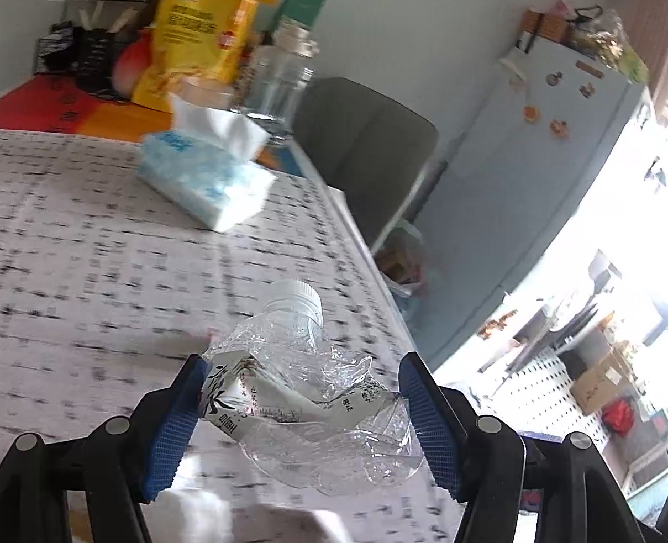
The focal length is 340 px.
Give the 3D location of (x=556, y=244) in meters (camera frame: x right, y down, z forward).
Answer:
(0.709, -0.085, 0.912)

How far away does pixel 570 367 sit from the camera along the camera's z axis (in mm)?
2283

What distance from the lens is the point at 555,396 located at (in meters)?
1.86

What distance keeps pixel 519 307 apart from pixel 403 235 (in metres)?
0.53

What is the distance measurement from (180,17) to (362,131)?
1.835 feet

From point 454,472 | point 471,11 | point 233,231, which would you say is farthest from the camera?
point 471,11

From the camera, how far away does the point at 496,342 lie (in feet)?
4.32

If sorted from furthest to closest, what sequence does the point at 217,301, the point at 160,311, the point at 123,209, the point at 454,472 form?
the point at 123,209 → the point at 217,301 → the point at 160,311 → the point at 454,472

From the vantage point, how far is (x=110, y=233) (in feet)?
0.87

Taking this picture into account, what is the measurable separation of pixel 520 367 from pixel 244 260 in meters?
1.98

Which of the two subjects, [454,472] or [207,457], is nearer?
[454,472]

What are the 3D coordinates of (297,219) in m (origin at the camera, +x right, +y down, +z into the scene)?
(-0.047, -0.068, 0.434)

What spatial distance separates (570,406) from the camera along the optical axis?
1.87m

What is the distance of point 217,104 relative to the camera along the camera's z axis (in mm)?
429

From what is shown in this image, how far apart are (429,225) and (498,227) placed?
0.32m

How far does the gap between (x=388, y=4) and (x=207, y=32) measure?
61.0 cm

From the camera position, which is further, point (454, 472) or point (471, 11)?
point (471, 11)

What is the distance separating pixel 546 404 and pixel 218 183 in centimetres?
225.2

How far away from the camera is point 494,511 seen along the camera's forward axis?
0.155 ft

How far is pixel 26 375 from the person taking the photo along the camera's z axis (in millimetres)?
141

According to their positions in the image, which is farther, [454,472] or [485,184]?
[485,184]

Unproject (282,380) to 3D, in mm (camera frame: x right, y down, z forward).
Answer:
(-15, 33, 100)

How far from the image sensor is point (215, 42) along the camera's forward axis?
48.8 cm
